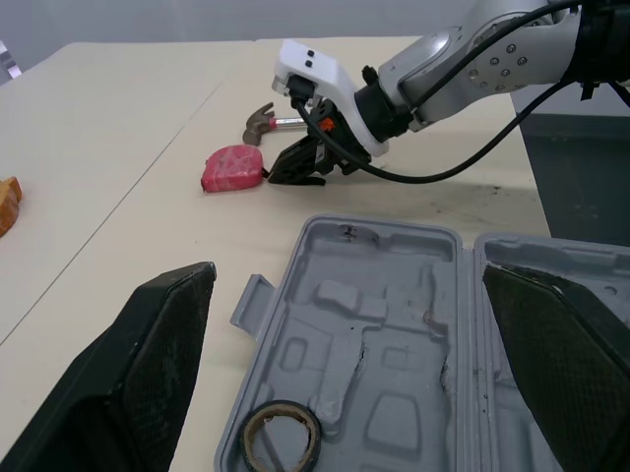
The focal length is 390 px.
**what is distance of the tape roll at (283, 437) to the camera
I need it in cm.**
21 centimetres

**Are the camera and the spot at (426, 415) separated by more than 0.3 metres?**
No

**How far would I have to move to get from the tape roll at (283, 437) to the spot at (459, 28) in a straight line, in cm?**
28 centimetres

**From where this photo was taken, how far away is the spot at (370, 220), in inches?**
12 inches

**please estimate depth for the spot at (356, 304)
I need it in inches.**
10 inches

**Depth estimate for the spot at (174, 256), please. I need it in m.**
0.33 metres

